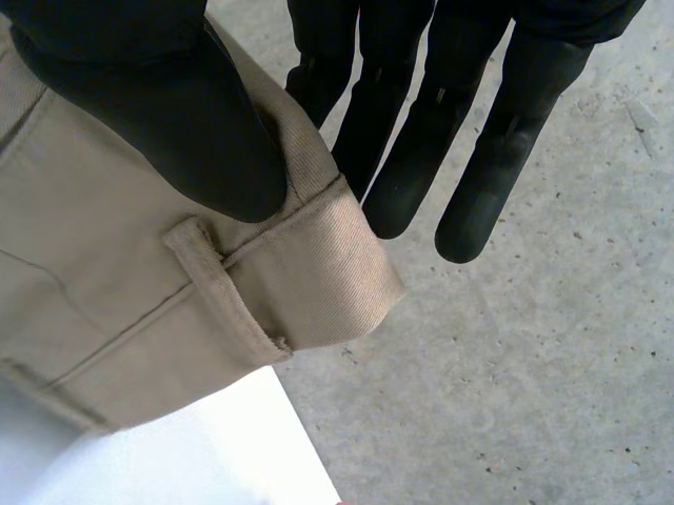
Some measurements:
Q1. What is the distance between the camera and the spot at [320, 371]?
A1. 58.5cm

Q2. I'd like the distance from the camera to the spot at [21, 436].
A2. 22.5cm

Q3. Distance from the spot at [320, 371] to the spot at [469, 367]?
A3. 20.3cm

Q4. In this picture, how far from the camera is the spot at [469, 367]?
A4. 55.8cm

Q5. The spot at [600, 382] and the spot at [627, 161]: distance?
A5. 28.6cm

